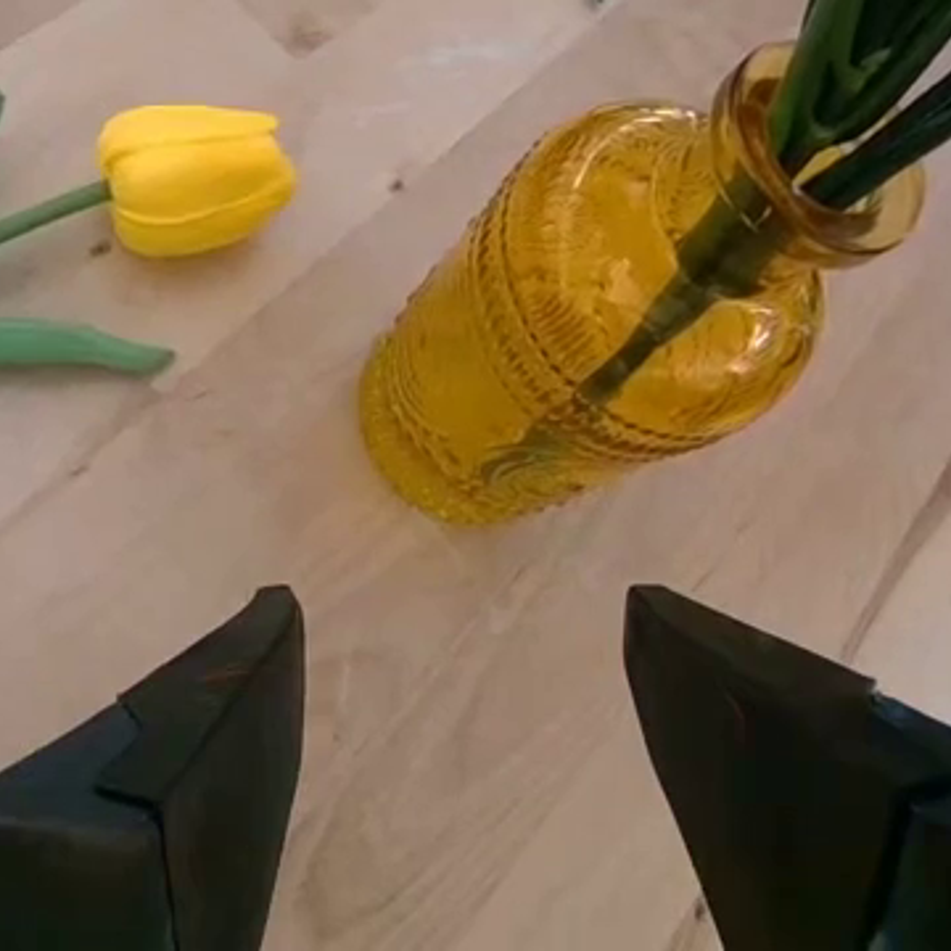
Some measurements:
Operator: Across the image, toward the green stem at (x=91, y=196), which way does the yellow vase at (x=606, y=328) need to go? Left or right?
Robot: left
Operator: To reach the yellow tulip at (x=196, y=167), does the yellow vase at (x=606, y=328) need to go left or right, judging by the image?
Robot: left
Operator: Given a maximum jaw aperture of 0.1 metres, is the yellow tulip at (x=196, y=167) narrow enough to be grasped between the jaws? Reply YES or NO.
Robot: YES
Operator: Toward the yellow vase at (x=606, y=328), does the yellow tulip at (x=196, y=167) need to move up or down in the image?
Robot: down
